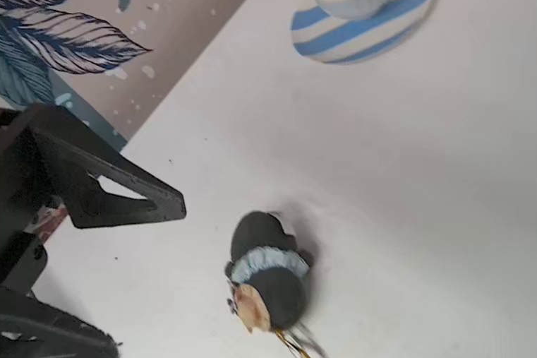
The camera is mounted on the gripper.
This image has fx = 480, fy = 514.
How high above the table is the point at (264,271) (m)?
0.059 m
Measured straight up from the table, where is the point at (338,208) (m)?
0.000 m
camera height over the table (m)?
0.452 m
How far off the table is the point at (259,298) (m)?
0.057 m
